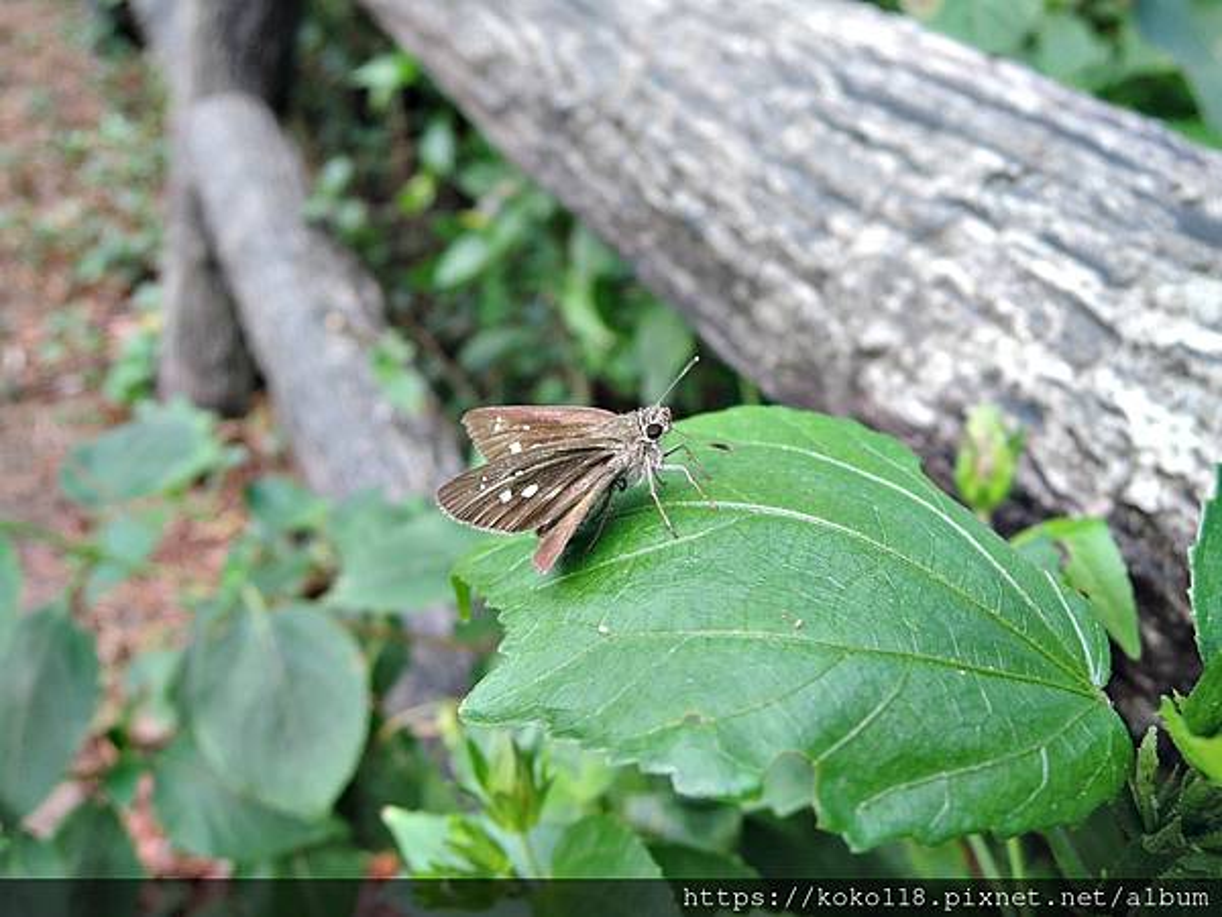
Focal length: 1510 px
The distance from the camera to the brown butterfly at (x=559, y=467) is fourteen centimetres.
